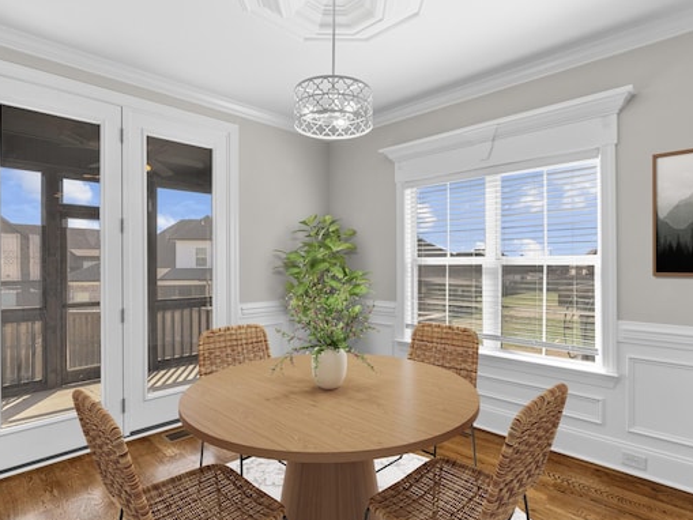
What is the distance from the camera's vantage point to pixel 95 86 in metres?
3.18

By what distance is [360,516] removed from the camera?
1.75 m

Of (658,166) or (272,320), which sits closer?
(658,166)

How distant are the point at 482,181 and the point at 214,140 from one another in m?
2.31

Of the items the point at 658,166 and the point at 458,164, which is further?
the point at 458,164

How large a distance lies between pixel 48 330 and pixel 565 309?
356cm

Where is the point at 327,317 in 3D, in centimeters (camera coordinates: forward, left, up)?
(190, 8, -25)

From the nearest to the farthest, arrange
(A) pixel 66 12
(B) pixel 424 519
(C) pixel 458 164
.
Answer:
(B) pixel 424 519, (A) pixel 66 12, (C) pixel 458 164

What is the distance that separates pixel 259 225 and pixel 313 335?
2.47 m

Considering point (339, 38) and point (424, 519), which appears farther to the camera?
point (339, 38)

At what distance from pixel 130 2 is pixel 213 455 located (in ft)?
9.37

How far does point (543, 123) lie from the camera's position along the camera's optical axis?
3.11m

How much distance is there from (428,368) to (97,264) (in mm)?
2471

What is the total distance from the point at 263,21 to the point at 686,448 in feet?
11.6

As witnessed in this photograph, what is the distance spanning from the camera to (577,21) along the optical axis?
2628mm

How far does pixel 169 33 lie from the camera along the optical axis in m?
2.81

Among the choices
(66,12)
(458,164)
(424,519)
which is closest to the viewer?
(424,519)

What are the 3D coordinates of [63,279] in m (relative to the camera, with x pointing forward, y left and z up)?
(3.04, 1.95, -0.14)

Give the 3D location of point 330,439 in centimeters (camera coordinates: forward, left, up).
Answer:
(140, 5, -57)

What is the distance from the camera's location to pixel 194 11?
8.41 ft

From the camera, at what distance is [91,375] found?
316cm

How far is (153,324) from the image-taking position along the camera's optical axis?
3496mm

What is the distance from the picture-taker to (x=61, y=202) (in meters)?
3.04
